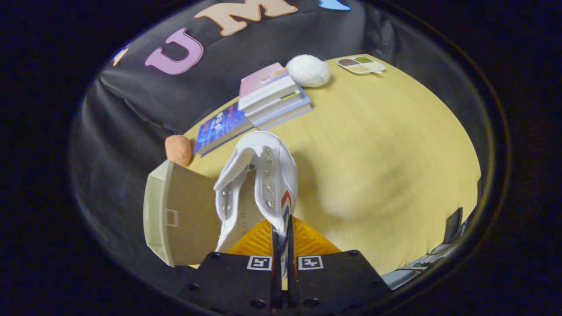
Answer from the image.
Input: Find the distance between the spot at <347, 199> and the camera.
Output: Looks like 0.243 m.
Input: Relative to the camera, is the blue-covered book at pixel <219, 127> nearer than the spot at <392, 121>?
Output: nope
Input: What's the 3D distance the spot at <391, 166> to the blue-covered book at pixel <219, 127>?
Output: About 0.516 m, straight-line.
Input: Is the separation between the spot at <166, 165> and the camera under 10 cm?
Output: nope
